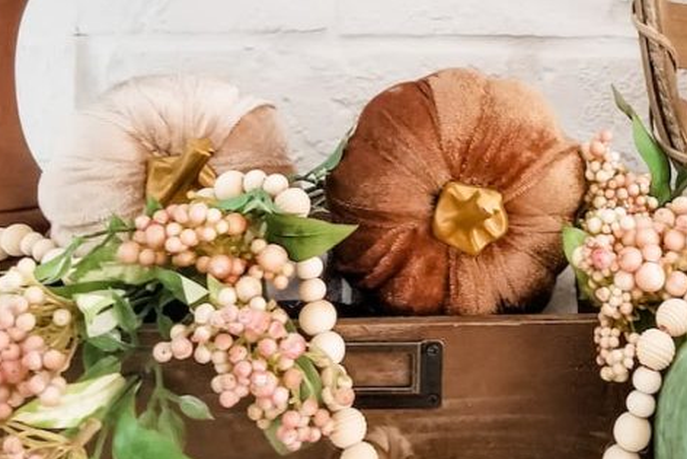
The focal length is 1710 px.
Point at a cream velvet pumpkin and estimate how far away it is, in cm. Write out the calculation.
Location: (150, 134)
Edge pixels: (40, 185), (269, 105)
Span in pixels = √((269 − 40)² + (185 − 105)²) = 243 px
Actual span ≈ 10.6 cm
Depth = focal length × actual span / span in pixels = 1710 × 10.6 / 243 = 74.6 cm
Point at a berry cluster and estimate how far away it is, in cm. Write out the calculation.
Location: (645, 258)
Edge pixels: (606, 133), (633, 369)
Span in pixels = √((633 − 606)² + (369 − 133)²) = 238 px
Actual span ≈ 9.6 cm
Depth = focal length × actual span / span in pixels = 1710 × 9.6 / 238 = 69.0 cm
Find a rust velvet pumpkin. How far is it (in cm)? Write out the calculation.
Location: (456, 197)
Edge pixels: (373, 302), (536, 93)
Span in pixels = √((536 − 373)² + (302 − 93)²) = 265 px
Actual span ≈ 11.4 cm
Depth = focal length × actual span / span in pixels = 1710 × 11.4 / 265 = 73.6 cm
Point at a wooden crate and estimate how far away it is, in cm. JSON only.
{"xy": [437, 411], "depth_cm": 70.4}
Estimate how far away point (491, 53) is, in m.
0.942
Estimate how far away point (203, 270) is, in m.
0.650
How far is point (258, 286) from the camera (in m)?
0.653
